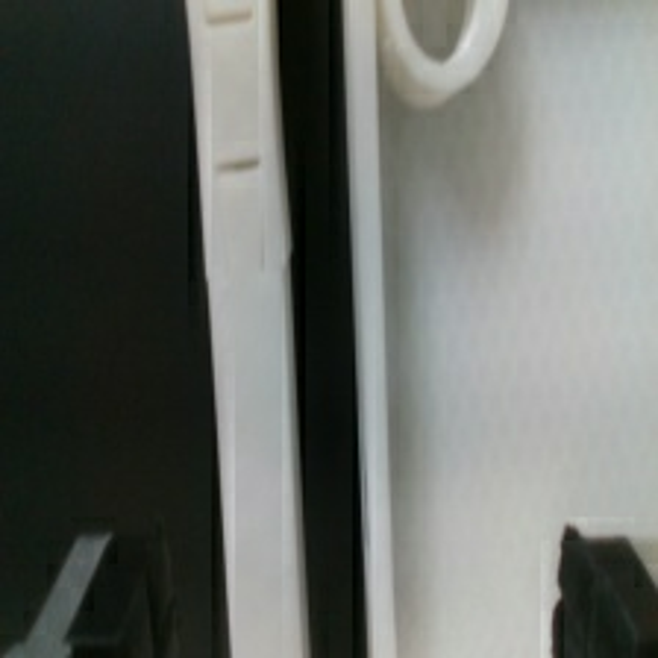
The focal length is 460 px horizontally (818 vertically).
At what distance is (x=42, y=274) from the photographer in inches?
5.93

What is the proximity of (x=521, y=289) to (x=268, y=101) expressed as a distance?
8.9cm

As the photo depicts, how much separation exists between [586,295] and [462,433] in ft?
0.157

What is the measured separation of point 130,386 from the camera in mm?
154

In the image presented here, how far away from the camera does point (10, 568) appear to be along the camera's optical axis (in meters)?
0.158

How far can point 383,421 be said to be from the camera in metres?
0.156

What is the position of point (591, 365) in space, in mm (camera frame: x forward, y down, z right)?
(156, 8, 87)

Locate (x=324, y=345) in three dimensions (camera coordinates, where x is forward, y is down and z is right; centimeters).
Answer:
(15.4, 0.4, -0.3)

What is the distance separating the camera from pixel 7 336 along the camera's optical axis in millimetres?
152

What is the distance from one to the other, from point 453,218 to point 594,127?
0.156 feet

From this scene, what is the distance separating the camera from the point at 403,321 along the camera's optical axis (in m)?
0.154

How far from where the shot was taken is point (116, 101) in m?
0.147

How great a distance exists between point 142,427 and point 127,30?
72 millimetres

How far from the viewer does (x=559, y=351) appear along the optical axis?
0.156 meters

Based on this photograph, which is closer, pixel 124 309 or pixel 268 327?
pixel 268 327

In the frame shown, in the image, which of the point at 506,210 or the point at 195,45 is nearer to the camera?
the point at 195,45

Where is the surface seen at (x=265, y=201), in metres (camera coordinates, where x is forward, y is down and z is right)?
(0.125, -0.019, -0.018)

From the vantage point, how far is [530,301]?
0.506ft

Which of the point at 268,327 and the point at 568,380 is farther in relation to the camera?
the point at 568,380

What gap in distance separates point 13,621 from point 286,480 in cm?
10.8

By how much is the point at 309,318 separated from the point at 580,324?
0.295 feet
